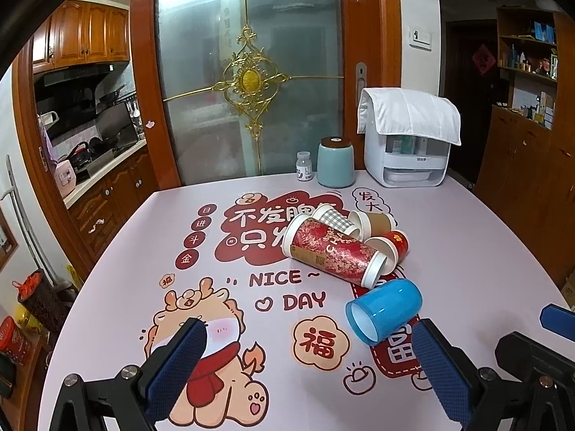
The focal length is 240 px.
Input: To move the small red cup near (397, 240) off the picture by the shortest route, should it be slid right or left?
Output: right
Input: If the brown cup near (377, 221) were pushed sideways toward the image's nearest edge, would it go right or left?
Output: right
